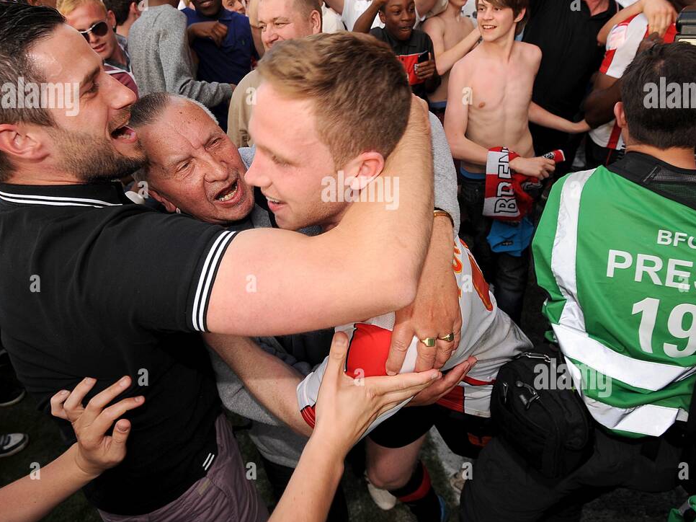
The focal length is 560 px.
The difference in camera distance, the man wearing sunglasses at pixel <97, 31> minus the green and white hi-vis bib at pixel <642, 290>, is 1.085 meters.
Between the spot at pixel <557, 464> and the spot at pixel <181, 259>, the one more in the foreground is the spot at pixel <181, 259>.
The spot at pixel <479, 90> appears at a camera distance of 2.025 meters.
